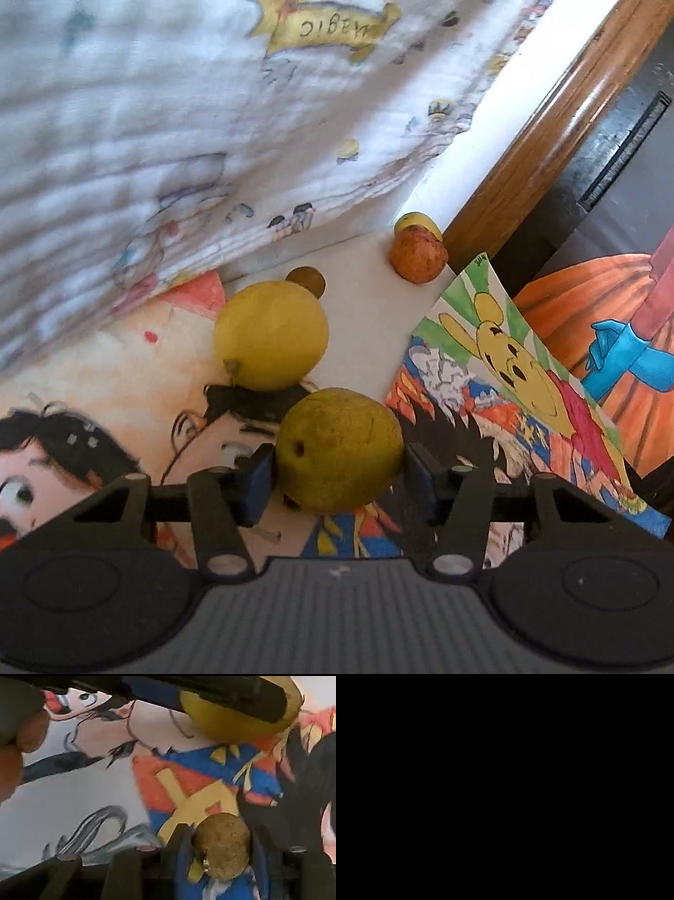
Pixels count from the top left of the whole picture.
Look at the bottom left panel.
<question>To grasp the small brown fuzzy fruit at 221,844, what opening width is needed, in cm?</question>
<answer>2.0 cm</answer>
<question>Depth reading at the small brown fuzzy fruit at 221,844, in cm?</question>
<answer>12.6 cm</answer>
